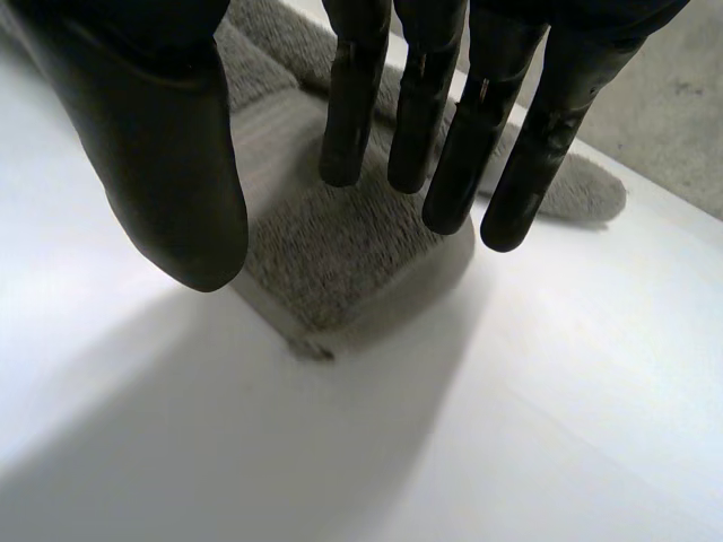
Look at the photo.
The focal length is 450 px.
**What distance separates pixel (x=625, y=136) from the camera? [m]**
approx. 0.577 m

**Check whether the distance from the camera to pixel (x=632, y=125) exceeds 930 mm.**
no

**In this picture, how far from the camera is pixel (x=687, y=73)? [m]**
approx. 0.522 m

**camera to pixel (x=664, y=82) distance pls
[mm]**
approx. 536 mm

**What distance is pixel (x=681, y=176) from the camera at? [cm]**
approx. 56.9 cm

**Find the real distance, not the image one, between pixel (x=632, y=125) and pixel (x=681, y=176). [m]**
approx. 0.092 m

